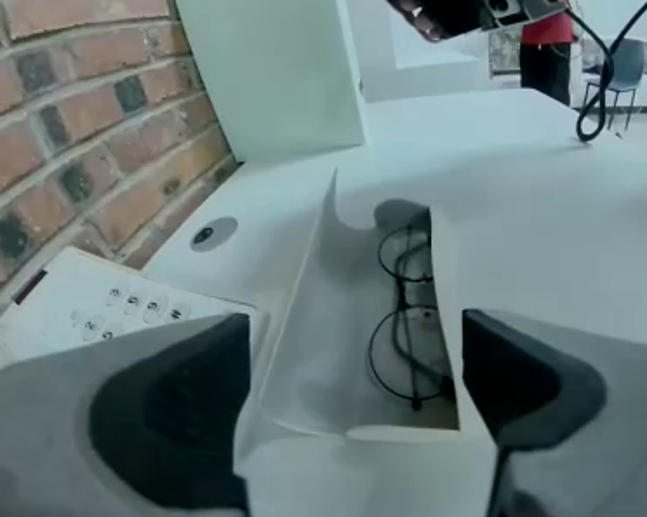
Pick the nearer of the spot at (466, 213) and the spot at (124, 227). The spot at (466, 213)
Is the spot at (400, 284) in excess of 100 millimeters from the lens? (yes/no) Yes
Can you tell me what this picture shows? Between two dark-tipped gripper jaws, a white surface has an opening with a coiled black cable in it, with a brick wall to the left and a person in a red top in the background.
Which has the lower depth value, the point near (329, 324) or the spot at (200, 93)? The point near (329, 324)
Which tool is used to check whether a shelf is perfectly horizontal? A spirit level
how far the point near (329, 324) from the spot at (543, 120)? 430 millimeters
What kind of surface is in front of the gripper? A smooth white surface
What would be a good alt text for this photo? A gripper faces a white surface with a black cable in an opening, beside a brick wall.
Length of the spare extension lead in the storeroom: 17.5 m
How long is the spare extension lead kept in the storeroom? 17.5 m
